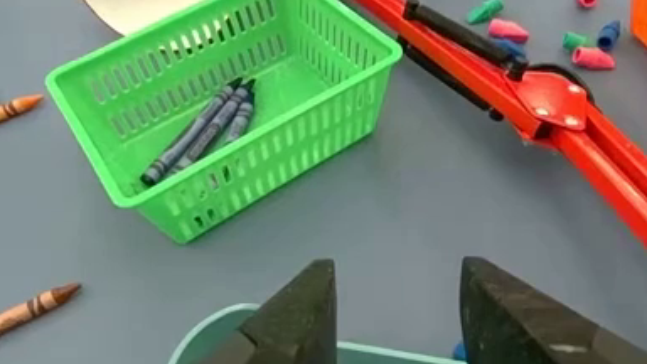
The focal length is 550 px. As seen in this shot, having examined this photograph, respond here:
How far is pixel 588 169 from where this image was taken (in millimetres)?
240

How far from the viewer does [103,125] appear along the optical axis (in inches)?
12.18

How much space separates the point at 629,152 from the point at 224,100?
0.219 meters

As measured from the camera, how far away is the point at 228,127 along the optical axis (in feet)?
1.073

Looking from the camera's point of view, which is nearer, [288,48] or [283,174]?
[283,174]

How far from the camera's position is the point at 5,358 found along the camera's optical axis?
25.3 cm

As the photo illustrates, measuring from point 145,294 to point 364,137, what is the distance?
5.64 inches

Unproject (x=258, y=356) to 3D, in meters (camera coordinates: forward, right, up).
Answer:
(0.067, -0.008, -0.021)

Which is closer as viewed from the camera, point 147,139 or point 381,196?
point 381,196

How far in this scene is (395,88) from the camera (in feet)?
1.102

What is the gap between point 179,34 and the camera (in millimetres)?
314

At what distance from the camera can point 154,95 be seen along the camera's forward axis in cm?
32.3

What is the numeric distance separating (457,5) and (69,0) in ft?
0.979

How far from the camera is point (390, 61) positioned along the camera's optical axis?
0.867 ft

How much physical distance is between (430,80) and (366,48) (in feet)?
0.211

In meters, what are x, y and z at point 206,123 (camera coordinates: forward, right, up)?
(0.322, -0.067, 0.033)

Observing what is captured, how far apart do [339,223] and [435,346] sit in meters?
0.079

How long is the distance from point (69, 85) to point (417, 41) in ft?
0.624

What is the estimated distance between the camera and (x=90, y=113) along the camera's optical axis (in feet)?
0.982

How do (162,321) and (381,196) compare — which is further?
(381,196)

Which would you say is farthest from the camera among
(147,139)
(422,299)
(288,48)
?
(288,48)

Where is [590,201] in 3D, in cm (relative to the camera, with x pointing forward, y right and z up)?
(27.0, 13.4, -1.0)

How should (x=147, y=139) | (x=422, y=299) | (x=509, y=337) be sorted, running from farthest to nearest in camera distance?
1. (x=147, y=139)
2. (x=422, y=299)
3. (x=509, y=337)
